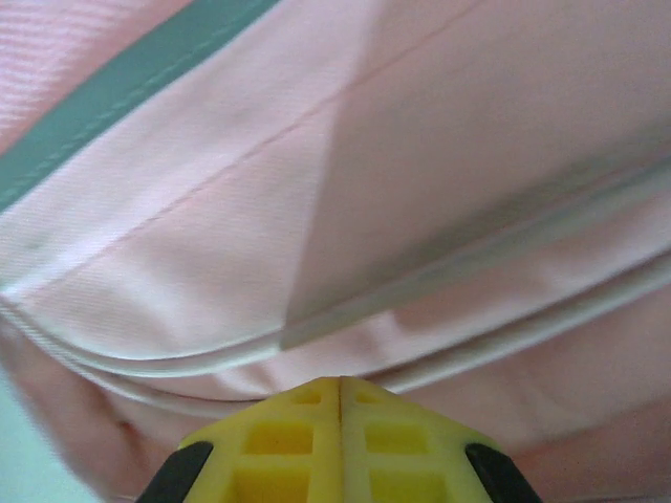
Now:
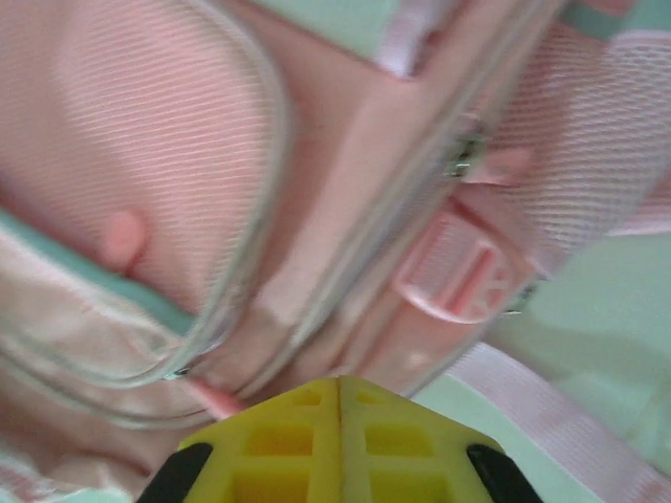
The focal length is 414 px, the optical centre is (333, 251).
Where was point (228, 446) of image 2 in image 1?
on the gripper
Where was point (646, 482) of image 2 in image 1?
out of view
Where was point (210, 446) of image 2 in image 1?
on the gripper
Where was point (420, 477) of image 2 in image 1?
on the gripper
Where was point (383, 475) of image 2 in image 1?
on the gripper
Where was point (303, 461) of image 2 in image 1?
on the gripper
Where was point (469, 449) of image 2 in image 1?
on the gripper
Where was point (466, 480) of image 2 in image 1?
on the gripper
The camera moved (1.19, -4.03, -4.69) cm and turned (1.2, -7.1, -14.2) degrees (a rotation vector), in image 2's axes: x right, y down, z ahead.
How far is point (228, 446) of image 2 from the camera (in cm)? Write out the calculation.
Same point in image 1: it moves with the camera, so can't triangulate
Depth ≈ 6.3 cm
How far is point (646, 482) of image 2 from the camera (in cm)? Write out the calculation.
Same point in image 1: out of view, so can't triangulate
Depth ≈ 17.8 cm
